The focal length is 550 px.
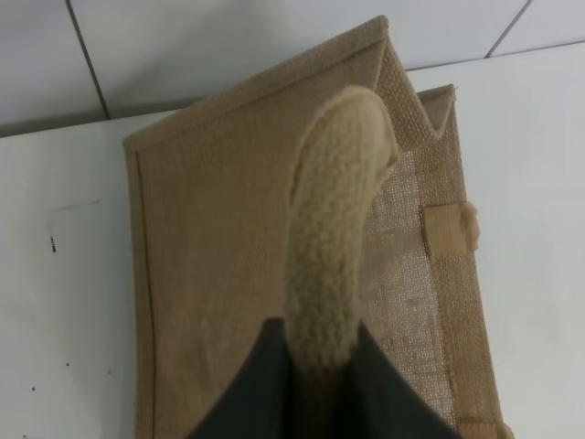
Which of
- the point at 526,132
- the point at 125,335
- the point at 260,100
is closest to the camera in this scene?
the point at 260,100

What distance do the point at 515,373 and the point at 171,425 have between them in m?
0.311

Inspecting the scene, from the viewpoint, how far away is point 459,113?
58.4cm

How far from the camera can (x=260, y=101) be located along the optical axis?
14.83 inches

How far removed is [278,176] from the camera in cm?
36.7

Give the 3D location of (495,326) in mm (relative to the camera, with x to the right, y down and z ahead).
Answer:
(192, 103, 526)

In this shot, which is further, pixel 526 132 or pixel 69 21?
pixel 526 132

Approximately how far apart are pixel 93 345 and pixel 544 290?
0.420 m

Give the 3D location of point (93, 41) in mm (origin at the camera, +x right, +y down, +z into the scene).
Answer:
(-149, -132, 423)

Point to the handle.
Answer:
(334,237)

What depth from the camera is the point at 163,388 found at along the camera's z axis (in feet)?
1.452

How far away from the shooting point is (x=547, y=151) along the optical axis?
58.8 centimetres

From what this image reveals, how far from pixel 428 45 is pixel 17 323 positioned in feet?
1.489

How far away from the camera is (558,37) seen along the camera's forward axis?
605 millimetres

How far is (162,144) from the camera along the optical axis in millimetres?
447

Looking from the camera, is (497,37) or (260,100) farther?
(497,37)

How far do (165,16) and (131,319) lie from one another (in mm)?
251

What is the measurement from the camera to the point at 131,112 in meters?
0.546
